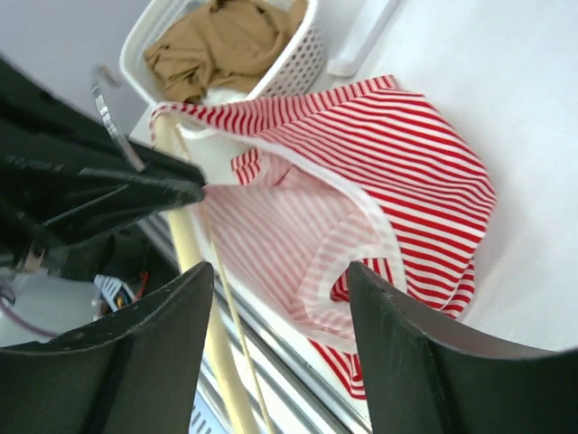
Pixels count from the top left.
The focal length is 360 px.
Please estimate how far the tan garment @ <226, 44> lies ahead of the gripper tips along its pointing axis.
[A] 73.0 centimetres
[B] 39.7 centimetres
B
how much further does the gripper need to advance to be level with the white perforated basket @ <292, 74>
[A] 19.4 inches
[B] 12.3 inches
B
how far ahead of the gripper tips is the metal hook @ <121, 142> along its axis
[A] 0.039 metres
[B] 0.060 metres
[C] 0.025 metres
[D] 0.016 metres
B
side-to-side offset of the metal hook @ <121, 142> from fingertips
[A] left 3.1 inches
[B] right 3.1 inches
A
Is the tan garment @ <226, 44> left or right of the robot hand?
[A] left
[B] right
A
